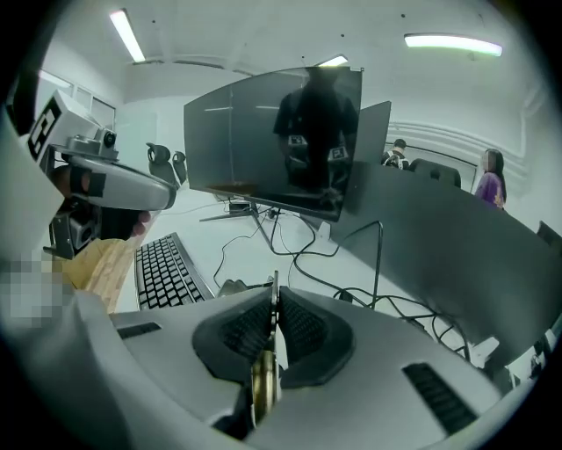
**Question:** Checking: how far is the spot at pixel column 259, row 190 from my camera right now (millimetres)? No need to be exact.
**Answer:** 376 millimeters

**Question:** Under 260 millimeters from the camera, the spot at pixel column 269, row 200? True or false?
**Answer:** false

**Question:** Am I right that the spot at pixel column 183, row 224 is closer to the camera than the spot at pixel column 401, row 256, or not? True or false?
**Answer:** false

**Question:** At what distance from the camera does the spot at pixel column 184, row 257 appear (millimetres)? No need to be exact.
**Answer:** 264 millimeters

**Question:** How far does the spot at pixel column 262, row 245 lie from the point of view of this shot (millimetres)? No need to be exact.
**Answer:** 375 millimeters

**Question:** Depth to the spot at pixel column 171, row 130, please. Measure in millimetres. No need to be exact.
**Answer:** 2042 millimeters

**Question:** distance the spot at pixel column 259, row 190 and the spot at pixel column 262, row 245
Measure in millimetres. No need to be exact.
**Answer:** 161 millimeters

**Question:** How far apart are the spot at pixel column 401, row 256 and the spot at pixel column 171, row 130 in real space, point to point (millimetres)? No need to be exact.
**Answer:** 3836 millimeters

